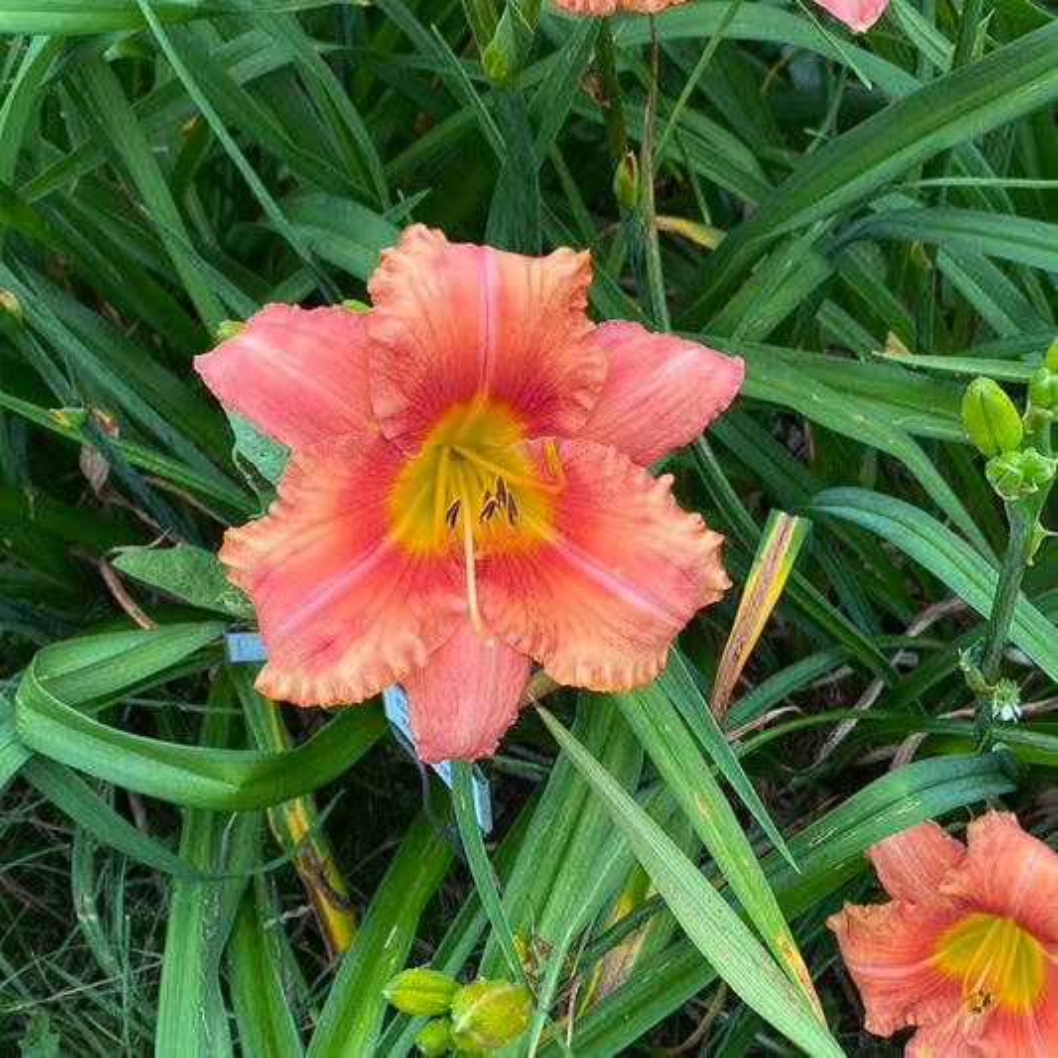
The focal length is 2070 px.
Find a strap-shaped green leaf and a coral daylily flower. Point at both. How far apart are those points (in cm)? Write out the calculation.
Strap-shaped green leaf: at (155, 757), depth ≈ 55.5 cm
Coral daylily flower: at (469, 489), depth ≈ 52.2 cm
Gap across the image ≈ 11.1 cm
Depth gap = 55.5 − 52.2 = 3.3 cm
Total distance = √(gap across the image² + depth gap²) = √(11.1² + 3.3²) = 11.6 cm
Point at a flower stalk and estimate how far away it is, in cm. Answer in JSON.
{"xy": [1023, 519], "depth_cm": 47.3}
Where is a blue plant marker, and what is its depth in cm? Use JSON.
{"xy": [397, 721], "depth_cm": 56.8}
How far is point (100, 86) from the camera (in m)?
0.622
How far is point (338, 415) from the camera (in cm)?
49.9
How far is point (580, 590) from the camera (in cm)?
51.1
